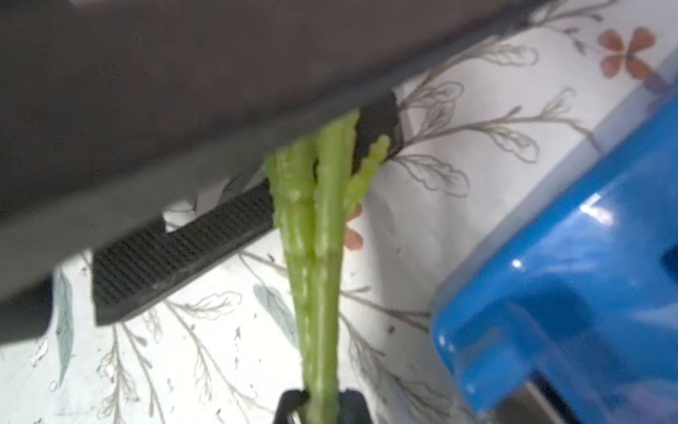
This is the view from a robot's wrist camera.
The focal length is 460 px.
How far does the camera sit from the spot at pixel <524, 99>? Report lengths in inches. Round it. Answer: The camera is 4 in from the spot at pixel <524, 99>.
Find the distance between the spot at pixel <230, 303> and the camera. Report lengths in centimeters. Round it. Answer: I'd estimate 13 cm.
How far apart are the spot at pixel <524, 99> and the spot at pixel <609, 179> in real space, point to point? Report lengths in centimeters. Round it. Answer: They're about 4 cm apart.
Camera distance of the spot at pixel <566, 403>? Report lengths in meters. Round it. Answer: The spot at pixel <566, 403> sits about 0.07 m away.
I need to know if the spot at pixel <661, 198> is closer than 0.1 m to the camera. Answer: yes
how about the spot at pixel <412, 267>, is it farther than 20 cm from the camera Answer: no
